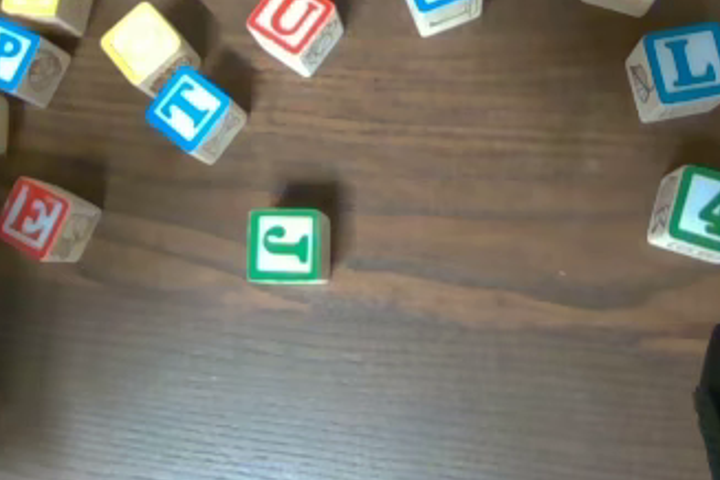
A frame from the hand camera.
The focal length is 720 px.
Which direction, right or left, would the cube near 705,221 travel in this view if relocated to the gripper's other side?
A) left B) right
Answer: A)
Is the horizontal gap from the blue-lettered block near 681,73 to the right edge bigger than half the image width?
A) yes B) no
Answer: B)
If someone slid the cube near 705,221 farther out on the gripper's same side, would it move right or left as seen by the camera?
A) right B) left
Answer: A)
